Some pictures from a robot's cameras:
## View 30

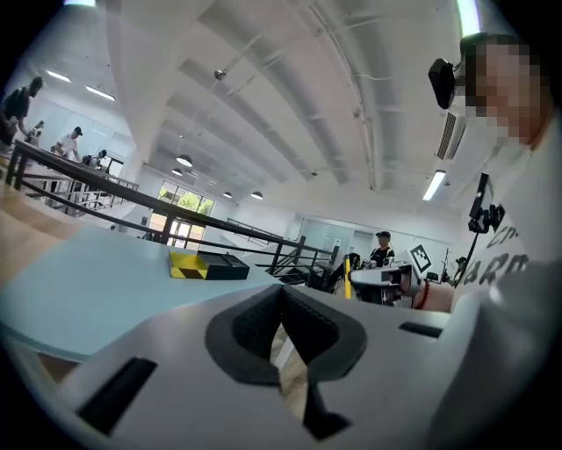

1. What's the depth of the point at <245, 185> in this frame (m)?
5.63
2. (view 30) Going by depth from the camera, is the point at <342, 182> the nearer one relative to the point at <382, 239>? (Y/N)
N.
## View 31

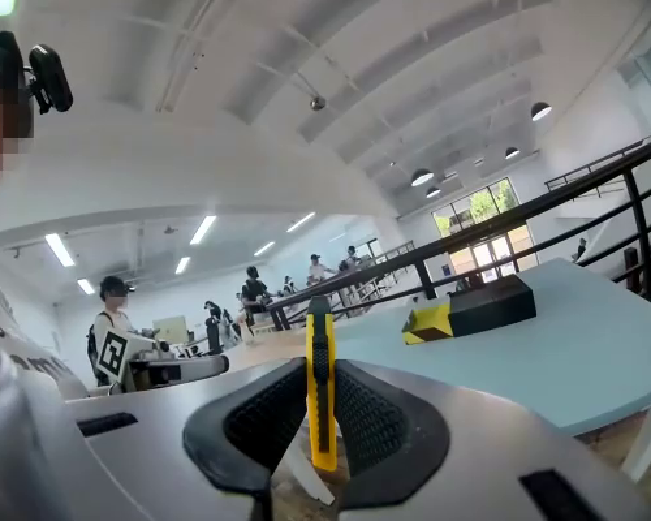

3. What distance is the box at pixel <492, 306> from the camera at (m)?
0.42
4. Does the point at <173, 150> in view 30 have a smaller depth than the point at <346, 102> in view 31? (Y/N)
N.
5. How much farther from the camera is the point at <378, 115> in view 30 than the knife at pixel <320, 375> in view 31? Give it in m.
1.37
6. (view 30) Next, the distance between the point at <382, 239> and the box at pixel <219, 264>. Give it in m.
2.35
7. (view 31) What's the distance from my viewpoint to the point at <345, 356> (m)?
0.71
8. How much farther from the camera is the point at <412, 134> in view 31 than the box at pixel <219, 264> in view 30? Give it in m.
3.11
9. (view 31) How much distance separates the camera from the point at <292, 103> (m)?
2.47
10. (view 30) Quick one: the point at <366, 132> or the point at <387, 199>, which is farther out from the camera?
point at <387, 199>
